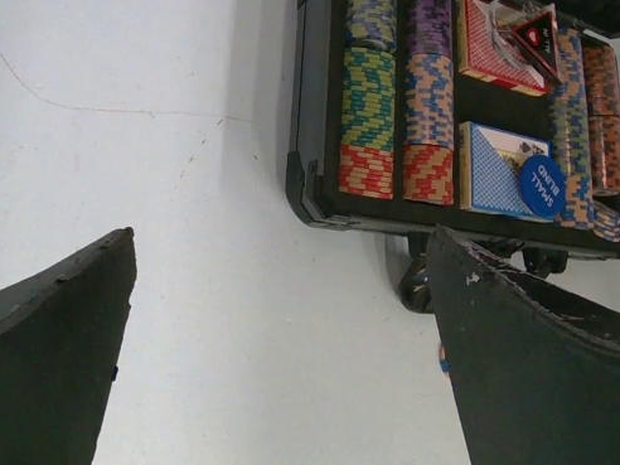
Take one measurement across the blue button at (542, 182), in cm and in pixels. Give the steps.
True size ≈ 4.7 cm
Edge pixels: (542, 155), (542, 216)
Size in the image = 216 − 155 = 61 px
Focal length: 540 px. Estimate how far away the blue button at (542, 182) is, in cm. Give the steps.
Depth = focal length × true size / size in the image = 540 × 4.7 / 61 = 41.6 cm
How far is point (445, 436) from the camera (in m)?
0.42
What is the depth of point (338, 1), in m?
0.37
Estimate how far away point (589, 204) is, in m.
0.43
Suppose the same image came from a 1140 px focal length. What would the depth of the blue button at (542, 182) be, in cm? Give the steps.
Depth = focal length × true size / size in the image = 1140 × 4.7 / 61 = 87.8 cm
